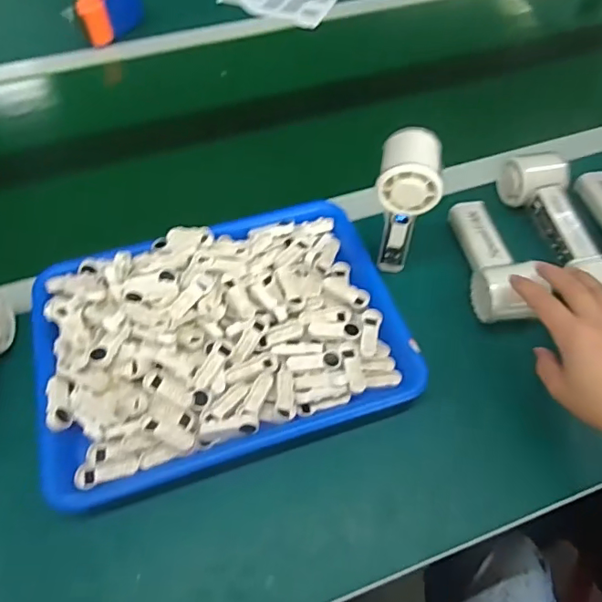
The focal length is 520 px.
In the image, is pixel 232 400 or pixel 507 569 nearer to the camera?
pixel 232 400

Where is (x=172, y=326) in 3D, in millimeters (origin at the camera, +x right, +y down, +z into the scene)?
(-119, 24, 485)

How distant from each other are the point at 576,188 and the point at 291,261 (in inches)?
14.01

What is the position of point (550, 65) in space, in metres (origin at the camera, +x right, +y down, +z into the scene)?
(0.482, -0.456, 0.993)

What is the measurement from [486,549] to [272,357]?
0.37 m

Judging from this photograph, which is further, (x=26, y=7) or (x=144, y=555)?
(x=26, y=7)

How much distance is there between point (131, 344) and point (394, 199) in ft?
0.90

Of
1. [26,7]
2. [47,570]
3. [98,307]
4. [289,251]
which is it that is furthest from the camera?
[26,7]

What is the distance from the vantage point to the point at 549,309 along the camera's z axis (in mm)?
423

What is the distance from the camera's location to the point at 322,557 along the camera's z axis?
0.41 meters

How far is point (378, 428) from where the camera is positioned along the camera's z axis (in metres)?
0.46

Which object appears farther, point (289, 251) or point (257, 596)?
point (289, 251)

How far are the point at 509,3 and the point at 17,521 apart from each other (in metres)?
1.04

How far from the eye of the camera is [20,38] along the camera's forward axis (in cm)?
107.4

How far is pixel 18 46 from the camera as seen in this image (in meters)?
1.08

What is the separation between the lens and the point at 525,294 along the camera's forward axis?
0.44 meters

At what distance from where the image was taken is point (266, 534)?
1.394 ft

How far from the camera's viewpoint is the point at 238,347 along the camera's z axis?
1.601ft

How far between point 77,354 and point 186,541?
0.612 ft

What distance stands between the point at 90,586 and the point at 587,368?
40.7 centimetres

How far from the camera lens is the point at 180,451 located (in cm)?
44.0

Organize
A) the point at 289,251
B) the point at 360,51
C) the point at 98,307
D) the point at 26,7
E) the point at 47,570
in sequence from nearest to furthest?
the point at 47,570, the point at 98,307, the point at 289,251, the point at 360,51, the point at 26,7

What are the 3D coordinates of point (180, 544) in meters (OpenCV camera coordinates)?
(-0.095, 0.191, 0.412)
